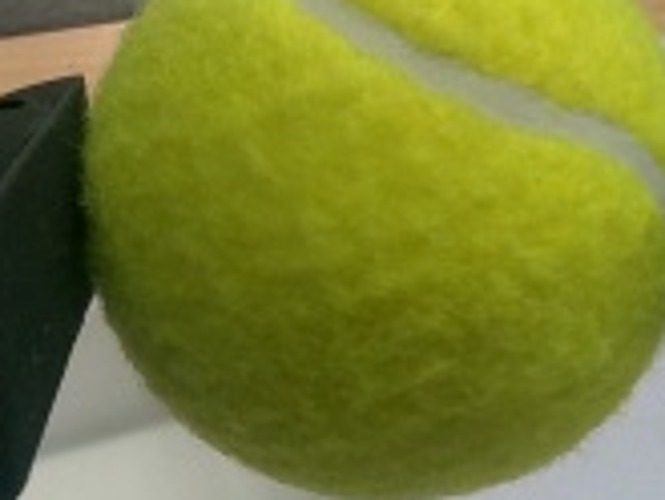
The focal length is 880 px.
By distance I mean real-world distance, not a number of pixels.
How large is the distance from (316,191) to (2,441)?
38 millimetres

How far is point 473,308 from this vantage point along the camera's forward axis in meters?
0.066

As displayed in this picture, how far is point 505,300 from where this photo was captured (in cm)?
6.6

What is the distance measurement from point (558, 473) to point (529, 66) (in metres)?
0.239

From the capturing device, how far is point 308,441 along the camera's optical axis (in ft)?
0.243

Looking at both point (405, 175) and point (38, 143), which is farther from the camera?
point (38, 143)

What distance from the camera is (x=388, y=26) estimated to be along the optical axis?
0.065 metres

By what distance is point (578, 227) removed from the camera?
6.7cm

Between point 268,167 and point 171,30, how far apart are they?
17 mm

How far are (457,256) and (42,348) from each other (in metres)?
0.045

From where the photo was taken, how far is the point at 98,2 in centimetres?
150.6

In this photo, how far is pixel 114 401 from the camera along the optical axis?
0.908 feet

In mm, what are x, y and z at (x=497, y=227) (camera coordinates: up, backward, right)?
(2, -65, 12)

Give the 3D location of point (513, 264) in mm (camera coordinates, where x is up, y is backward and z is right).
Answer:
(-1, -66, 13)

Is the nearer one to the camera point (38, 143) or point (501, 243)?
point (501, 243)

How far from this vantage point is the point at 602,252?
0.069 meters

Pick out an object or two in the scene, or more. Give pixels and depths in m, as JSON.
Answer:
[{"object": "ball", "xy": [388, 187], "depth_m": 0.064}]
